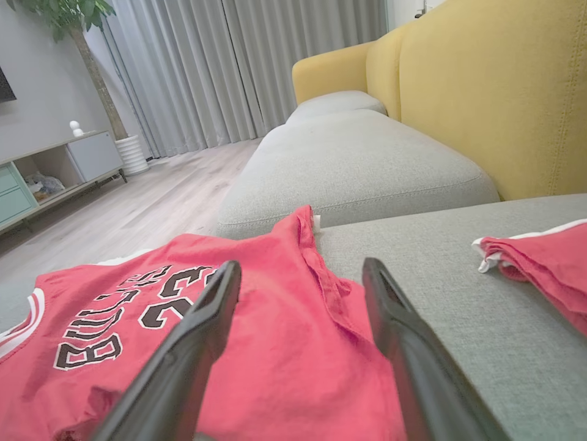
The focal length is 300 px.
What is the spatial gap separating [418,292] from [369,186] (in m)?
0.35

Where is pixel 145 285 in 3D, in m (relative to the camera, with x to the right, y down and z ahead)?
(-0.156, 0.068, 0.311)

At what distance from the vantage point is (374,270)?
0.315 ft

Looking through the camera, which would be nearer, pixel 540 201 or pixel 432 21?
pixel 540 201

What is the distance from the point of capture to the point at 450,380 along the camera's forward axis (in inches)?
2.34

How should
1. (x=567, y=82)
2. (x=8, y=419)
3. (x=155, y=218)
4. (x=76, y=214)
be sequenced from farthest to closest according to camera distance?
(x=76, y=214) → (x=155, y=218) → (x=567, y=82) → (x=8, y=419)

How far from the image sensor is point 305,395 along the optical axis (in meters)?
0.16

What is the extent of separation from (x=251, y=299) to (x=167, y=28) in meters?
3.96

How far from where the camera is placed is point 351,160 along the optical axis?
65.3cm

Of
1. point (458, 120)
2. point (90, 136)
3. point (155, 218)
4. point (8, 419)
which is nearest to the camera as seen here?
point (8, 419)

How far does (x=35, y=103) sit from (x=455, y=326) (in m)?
3.32

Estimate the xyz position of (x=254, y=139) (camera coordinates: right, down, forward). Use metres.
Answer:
(-0.465, -0.966, 3.694)

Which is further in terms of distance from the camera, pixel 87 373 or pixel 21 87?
pixel 21 87

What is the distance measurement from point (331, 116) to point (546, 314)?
1242 mm

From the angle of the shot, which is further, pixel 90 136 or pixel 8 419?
pixel 90 136

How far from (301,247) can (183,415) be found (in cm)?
24.9

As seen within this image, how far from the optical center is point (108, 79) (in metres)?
3.45

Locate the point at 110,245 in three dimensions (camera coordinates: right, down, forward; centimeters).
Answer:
(-93.5, 12.7, 152.9)

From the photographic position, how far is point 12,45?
236.3 cm

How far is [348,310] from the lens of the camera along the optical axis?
0.702 ft

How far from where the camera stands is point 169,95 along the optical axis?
141.76 inches

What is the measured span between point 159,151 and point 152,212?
2.31m

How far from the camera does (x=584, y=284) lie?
0.532ft
